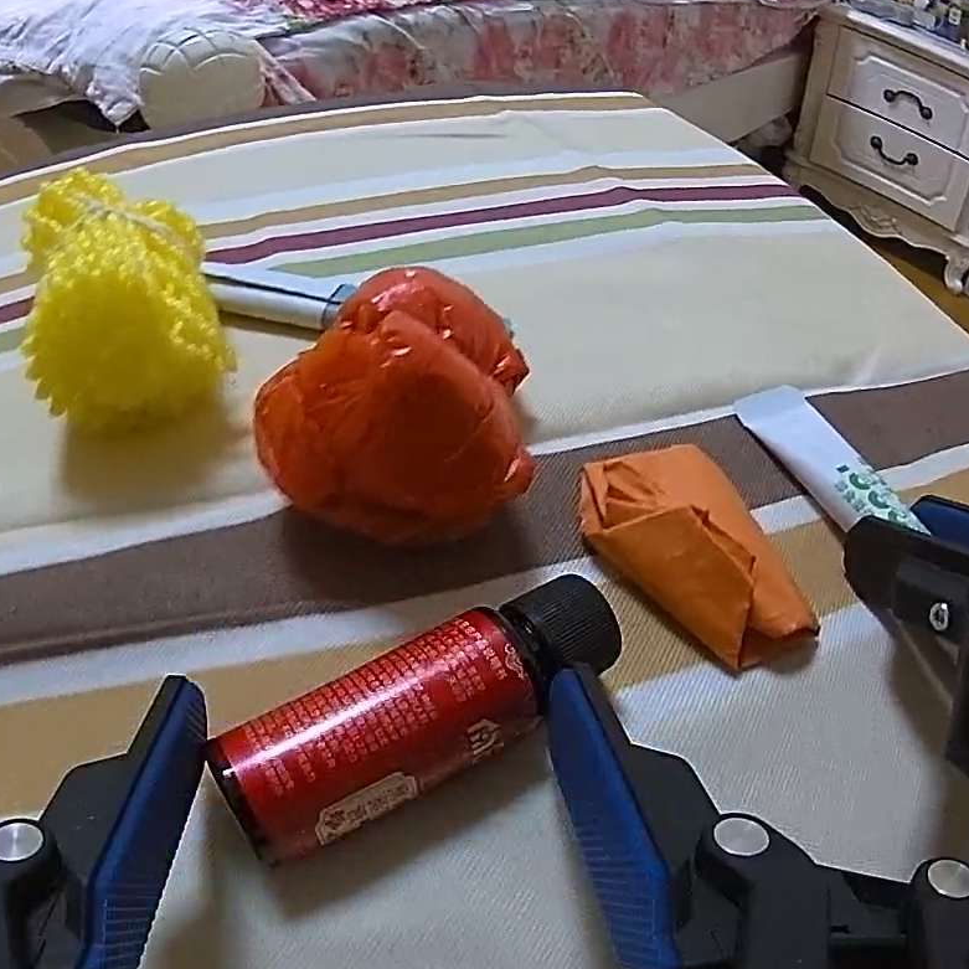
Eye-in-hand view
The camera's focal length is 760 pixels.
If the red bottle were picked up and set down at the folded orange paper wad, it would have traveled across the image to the right.
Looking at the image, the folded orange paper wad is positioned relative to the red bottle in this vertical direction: up.
